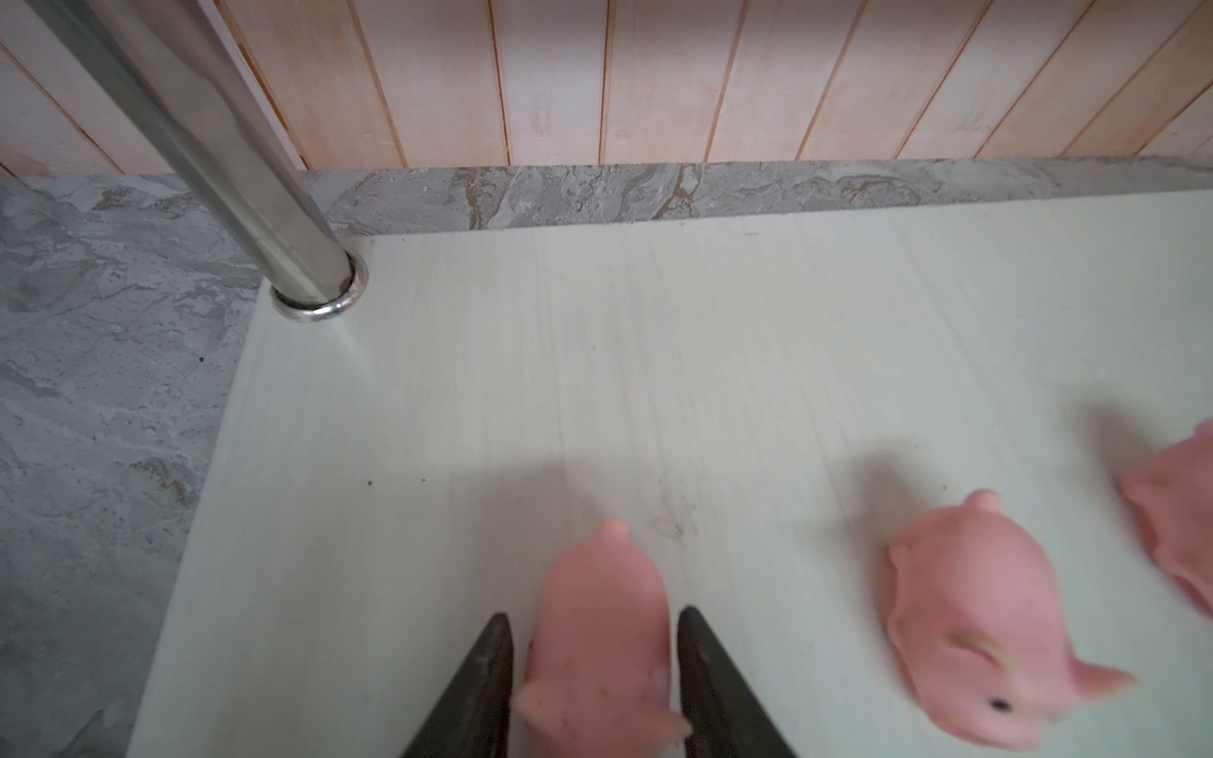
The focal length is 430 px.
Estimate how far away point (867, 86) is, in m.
0.269
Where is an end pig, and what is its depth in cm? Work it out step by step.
Position in the image: (601, 643)
Opposite edges: (526, 657), (669, 632)
Span in the image = sqrt((669 - 526)^2 + (657 - 632)^2) = 145 px
Physical span: about 2.9 cm
Distance from the camera = focal length * physical span / span in the image = 430 * 2.9 / 145 = 8.6 cm
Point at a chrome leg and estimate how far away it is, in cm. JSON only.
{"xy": [262, 196], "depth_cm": 11.1}
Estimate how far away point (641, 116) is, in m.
0.273
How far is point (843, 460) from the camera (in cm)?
12.7
